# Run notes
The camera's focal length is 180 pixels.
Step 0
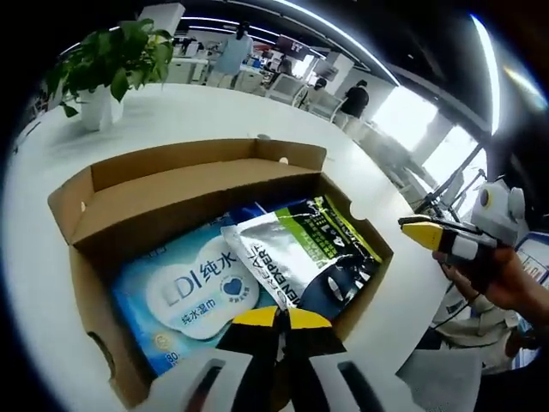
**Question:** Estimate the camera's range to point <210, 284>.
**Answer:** Along the camera's viewing axis, point <210, 284> is 5.3 inches out.

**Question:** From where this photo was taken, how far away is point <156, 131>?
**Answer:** Point <156, 131> is at a depth of 11.5 inches.

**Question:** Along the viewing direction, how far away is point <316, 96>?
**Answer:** The camera sees point <316, 96> at a depth of 93.5 inches.

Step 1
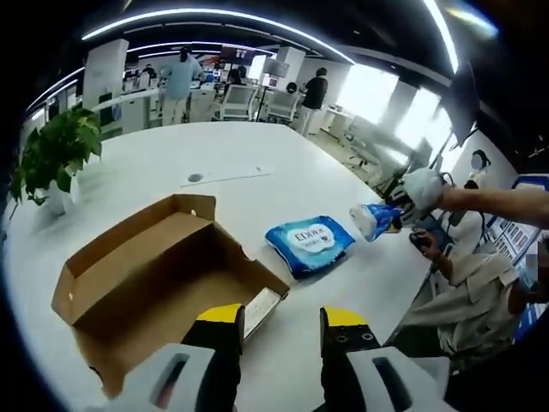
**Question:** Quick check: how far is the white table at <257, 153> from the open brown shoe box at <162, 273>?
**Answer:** The real-world distance between the white table at <257, 153> and the open brown shoe box at <162, 273> is approximately 22.1 inches.

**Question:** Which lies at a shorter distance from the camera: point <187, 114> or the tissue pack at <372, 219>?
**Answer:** From the camera's viewpoint, the closer of point <187, 114> and the tissue pack at <372, 219> is the tissue pack at <372, 219>.

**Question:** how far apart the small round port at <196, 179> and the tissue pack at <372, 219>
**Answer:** The estimated distance from the tissue pack at <372, 219> to the small round port at <196, 179> is 18.3 inches.

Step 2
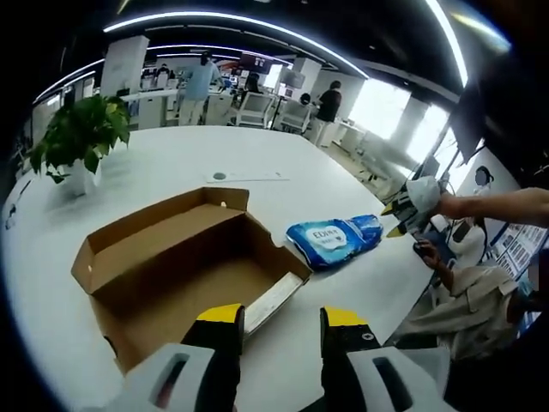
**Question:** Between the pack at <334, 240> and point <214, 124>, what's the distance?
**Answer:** Going straight from the pack at <334, 240> to point <214, 124> covers 112.8 inches.

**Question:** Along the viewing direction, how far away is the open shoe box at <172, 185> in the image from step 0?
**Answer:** The open shoe box at <172, 185> in the image from step 0 appears at a camera distance of 6.2 inches.

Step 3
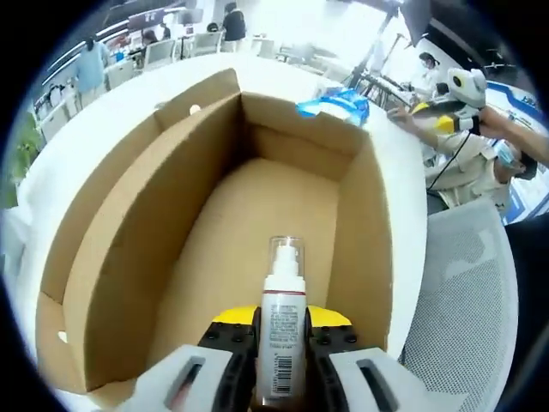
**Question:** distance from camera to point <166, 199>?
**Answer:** In camera coordinates, point <166, 199> has a depth of 4.3 inches.

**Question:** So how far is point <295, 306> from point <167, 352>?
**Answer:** Measured point to point, point <295, 306> and point <167, 352> are 5.0 inches apart.

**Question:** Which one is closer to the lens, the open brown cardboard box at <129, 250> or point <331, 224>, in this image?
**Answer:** The nearer to the camera, of the open brown cardboard box at <129, 250> and point <331, 224>, is the open brown cardboard box at <129, 250>.

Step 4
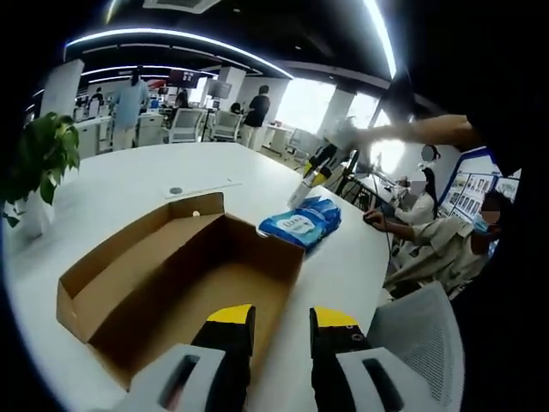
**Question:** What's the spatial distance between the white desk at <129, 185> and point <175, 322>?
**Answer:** distance from the white desk at <129, 185> to point <175, 322> is roughly 18.2 inches

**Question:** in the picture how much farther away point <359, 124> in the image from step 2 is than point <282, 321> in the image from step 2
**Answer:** The depth of point <359, 124> in the image from step 2 exceeds that of point <282, 321> in the image from step 2 by 139.4 inches.

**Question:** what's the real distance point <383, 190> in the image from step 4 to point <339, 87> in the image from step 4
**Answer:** Point <339, 87> in the image from step 4 lies at a distance from point <383, 190> in the image from step 4 of about 158.4 inches.

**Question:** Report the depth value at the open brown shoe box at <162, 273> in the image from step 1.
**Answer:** The depth at the open brown shoe box at <162, 273> in the image from step 1 is 8.4 inches.

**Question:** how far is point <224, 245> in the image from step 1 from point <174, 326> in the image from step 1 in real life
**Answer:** Point <174, 326> in the image from step 1 and point <224, 245> in the image from step 1 sit about 6.1 inches from each other.

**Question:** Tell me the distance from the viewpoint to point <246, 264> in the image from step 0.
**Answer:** Seen from the camera, point <246, 264> in the image from step 0 lies at a depth of 5.5 inches.

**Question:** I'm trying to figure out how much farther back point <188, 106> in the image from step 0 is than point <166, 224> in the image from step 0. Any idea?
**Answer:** Subtracting the depth of point <166, 224> in the image from step 0 from that of point <188, 106> in the image from step 0 gives 11.7 inches.

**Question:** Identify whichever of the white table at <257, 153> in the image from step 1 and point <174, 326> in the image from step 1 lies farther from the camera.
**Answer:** As for the white table at <257, 153> in the image from step 1 and point <174, 326> in the image from step 1, the farther away is the white table at <257, 153> in the image from step 1.

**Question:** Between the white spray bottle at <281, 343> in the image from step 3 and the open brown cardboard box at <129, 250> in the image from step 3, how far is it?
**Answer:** A string stretched from the open brown cardboard box at <129, 250> in the image from step 3 to the white spray bottle at <281, 343> in the image from step 3 would measure 4.1 inches.

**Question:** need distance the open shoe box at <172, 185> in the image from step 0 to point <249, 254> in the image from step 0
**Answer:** The vector from the open shoe box at <172, 185> in the image from step 0 to point <249, 254> in the image from step 0 has a length of 4.3 inches.

